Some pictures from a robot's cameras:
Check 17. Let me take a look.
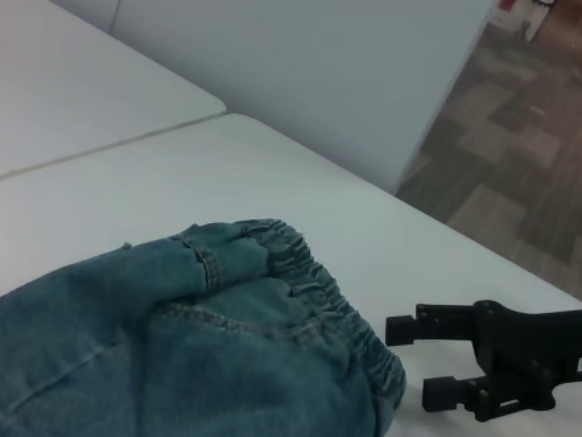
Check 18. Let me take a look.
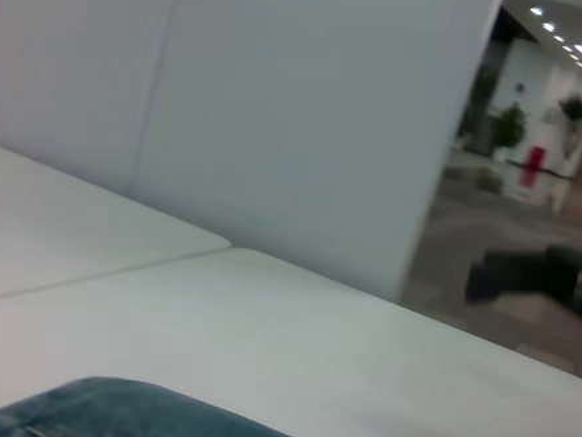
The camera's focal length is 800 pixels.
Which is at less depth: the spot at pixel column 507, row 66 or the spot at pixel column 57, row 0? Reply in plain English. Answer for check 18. In the comparison between the spot at pixel column 507, row 66 and the spot at pixel column 57, row 0, the closer to the camera is the spot at pixel column 57, row 0.
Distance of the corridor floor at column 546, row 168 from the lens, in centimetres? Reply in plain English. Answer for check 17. Measured from the camera, the corridor floor at column 546, row 168 is 386.4 centimeters away.
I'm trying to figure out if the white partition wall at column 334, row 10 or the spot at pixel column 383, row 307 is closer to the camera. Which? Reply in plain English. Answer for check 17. For the white partition wall at column 334, row 10 versus the spot at pixel column 383, row 307, closer to the camera is the spot at pixel column 383, row 307.
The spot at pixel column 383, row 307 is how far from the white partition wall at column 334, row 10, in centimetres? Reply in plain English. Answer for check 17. The real-world distance between the white partition wall at column 334, row 10 and the spot at pixel column 383, row 307 is approximately 36.7 centimeters.
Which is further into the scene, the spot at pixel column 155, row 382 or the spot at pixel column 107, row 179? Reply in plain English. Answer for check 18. Of the two, the spot at pixel column 155, row 382 and the spot at pixel column 107, row 179, the farther is the spot at pixel column 107, row 179.
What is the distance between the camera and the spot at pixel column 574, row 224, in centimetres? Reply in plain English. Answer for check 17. The scene depth at the spot at pixel column 574, row 224 is 329.7 centimeters.
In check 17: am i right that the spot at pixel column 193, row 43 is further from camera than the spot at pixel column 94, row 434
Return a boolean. True
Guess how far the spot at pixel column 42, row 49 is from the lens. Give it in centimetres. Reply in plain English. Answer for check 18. By my estimate, the spot at pixel column 42, row 49 is 110.8 centimeters from the camera.
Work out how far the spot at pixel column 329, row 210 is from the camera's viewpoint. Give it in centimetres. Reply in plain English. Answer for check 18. The image puts the spot at pixel column 329, row 210 at a depth of 95.4 centimeters.
